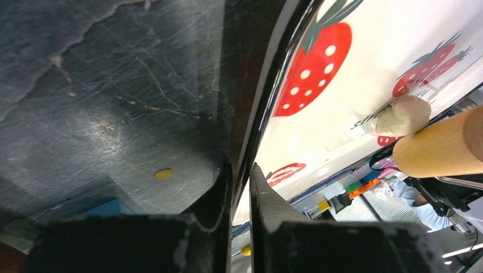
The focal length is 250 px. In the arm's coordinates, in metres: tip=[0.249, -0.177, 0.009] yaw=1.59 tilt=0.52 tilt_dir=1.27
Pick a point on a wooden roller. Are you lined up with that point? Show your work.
Wooden roller: pixel (439, 152)
Spot straight below the gripper: (239, 163)
Gap right in the picture ≈ 0.129 m
Gap up in the picture ≈ -0.013 m, ignoring height (the point only appears above the landing spot because of the viewpoint)
Picture right, in the arm's axes = (cos(yaw), sin(yaw)) = (cos(1.59), sin(1.59)) = (-0.019, 1.000)
Picture up, in the arm's axes = (-sin(yaw), cos(yaw)) = (-1.000, -0.019)
Move = gap right * picture right + gap up * picture up = 0.129 * (-0.019, 1.000) + (-0.013) * (-1.000, -0.019) = (0.011, 0.129) m
New position = tip + move = (0.249, -0.177) + (0.011, 0.129) = (0.260, -0.048) m
Length of the move = sqrt(0.011^2 + 0.129^2) = 0.129 m
Lined up (within 0.02 m)? 0.129 >= 0.02, so no
